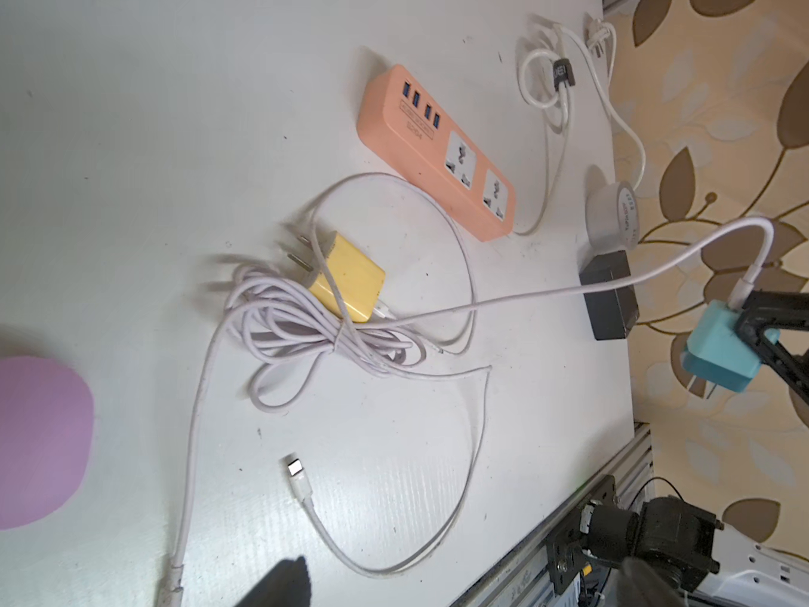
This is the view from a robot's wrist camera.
Width across the orange power strip, please.
Answer:
About 5.8 centimetres.
depth of the teal charger at [720, 359]
Answer:
About 27.2 centimetres.
Measure the orange power strip for me, longest side.
Answer:
About 15.8 centimetres.
From where this photo was taken, how far away is the orange power strip?
Answer:
About 28.5 centimetres.
